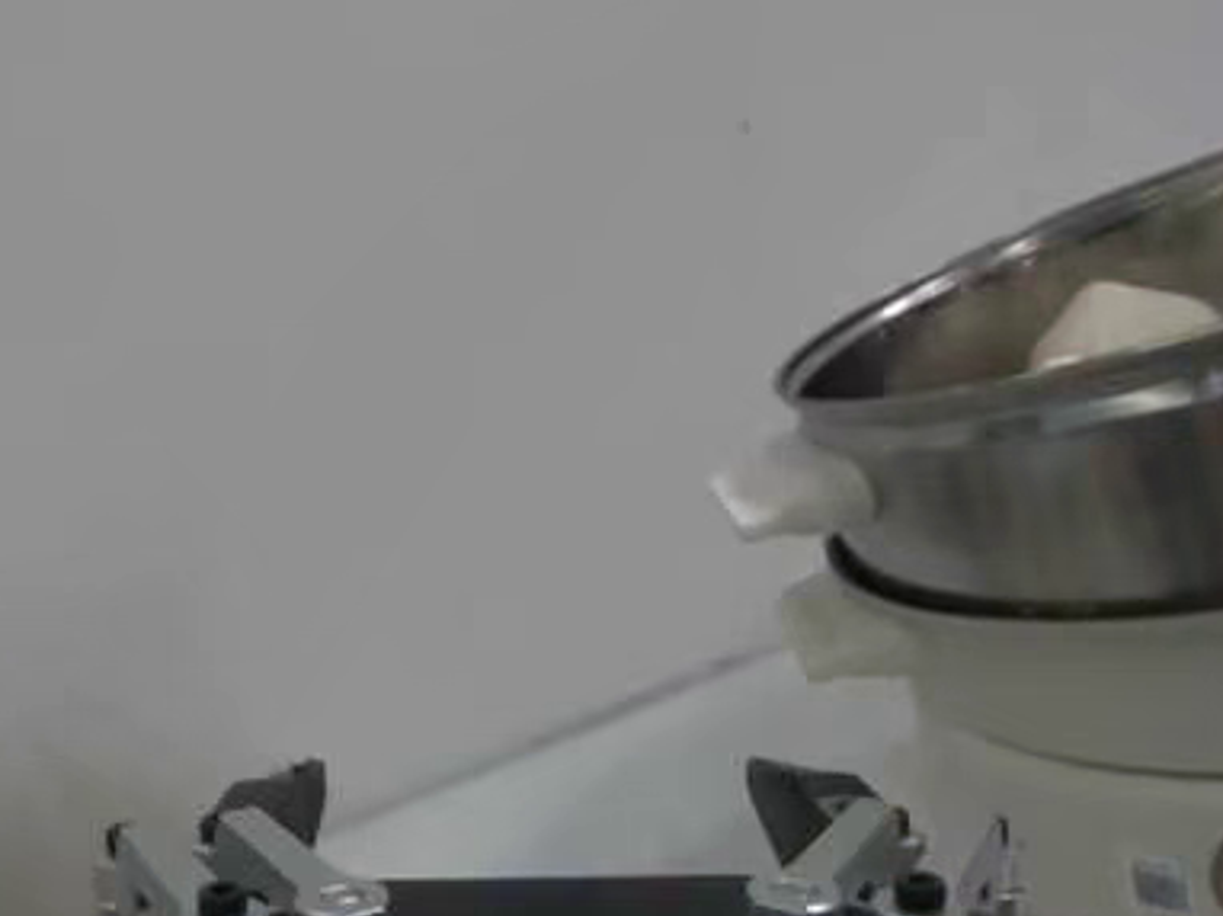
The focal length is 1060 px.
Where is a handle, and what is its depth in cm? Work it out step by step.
Pixel: (789, 491)
Edge pixels: (738, 527), (852, 461)
Apparent size = √((852 - 738)² + (527 - 461)²) = 132 px
Actual size ≈ 4.3 cm
Depth = focal length · actual size / apparent size = 1060 · 4.3 / 132 = 34.5 cm
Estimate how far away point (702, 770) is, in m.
0.609
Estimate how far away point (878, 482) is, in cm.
33.9
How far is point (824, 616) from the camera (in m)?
0.400
